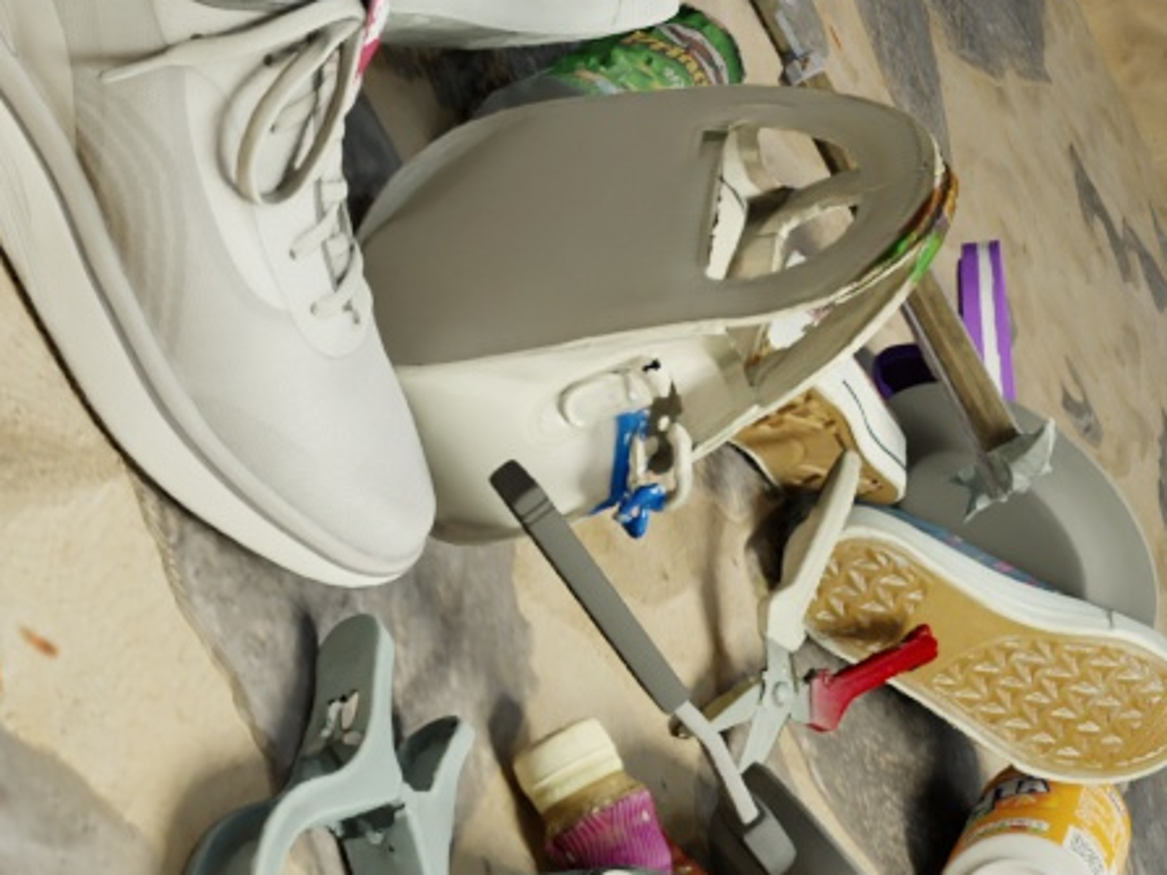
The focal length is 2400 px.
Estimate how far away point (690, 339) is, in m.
0.749
